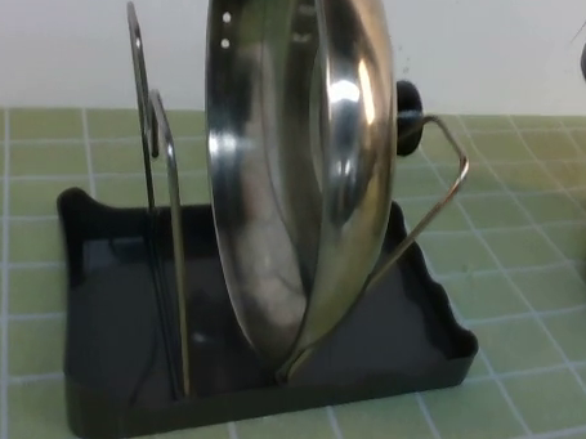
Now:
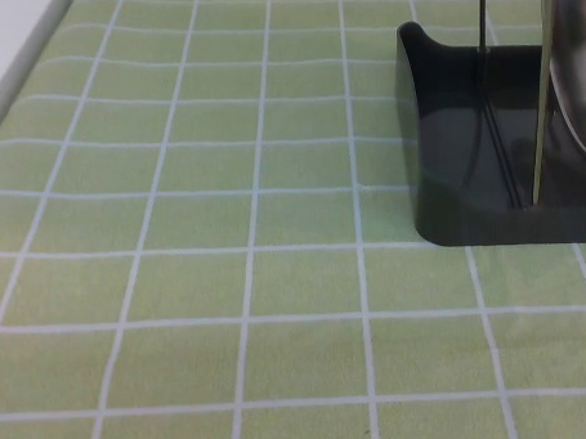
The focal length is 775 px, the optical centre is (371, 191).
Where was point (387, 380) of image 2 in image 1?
out of view
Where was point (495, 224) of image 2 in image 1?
[149, 417]
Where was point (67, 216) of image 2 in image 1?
out of view
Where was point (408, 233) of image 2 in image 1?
[60, 431]
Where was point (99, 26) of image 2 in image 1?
out of view
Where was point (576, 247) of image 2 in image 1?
[232, 426]
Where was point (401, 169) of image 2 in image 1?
[58, 351]
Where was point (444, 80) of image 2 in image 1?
[114, 240]
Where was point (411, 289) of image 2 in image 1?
out of view
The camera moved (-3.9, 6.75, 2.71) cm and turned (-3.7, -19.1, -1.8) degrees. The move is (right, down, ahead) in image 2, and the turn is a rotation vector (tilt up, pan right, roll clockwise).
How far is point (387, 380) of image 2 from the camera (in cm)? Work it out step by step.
Match in image 1: out of view, so can't triangulate
Estimated depth ≈ 31.9 cm
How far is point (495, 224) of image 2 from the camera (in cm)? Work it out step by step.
Match in image 1: (149, 417)
Lens distortion: small
Without the rotation = (149, 417) rotated by (3.7, 19.1, 1.8) degrees = (409, 353)
Parallax in y = 353 - 224 = 129 px
Pixels from centre = 353 - 191 = 162 px
Depth = (focal length × move down - pixels from centre × move ahead) / parallax = (775 × 6.75 - 162 × 2.71) / 129 = (5231.25 - 439.02) / 129 = 4792.23 / 129 = 37.1 cm
